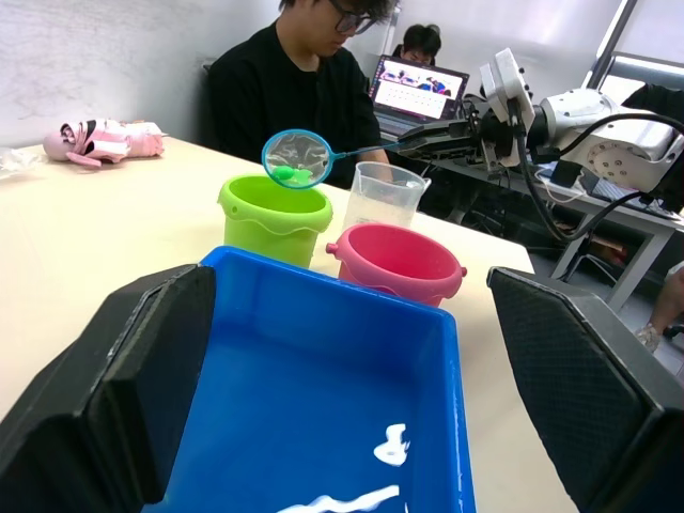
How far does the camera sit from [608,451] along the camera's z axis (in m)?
0.060

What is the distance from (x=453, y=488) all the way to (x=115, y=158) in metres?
0.638

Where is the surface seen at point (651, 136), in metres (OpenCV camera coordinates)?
(0.264, -0.102, 0.349)

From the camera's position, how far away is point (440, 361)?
0.272 m

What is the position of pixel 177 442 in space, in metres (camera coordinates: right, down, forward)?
(-0.030, 0.034, 0.076)

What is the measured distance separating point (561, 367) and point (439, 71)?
1468mm

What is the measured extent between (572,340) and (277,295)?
272 mm

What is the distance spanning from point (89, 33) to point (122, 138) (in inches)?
7.37

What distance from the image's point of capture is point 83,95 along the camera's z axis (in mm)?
681

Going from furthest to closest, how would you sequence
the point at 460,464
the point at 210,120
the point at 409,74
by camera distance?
the point at 409,74 → the point at 210,120 → the point at 460,464

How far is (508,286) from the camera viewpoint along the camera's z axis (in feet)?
0.302

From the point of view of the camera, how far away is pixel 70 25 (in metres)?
0.619

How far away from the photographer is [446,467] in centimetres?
19.3

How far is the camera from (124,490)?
6.2 centimetres

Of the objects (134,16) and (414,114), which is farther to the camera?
(414,114)

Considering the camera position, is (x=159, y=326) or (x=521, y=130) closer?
(x=159, y=326)

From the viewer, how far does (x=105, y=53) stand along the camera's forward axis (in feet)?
2.261

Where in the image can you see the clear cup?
[383, 196]
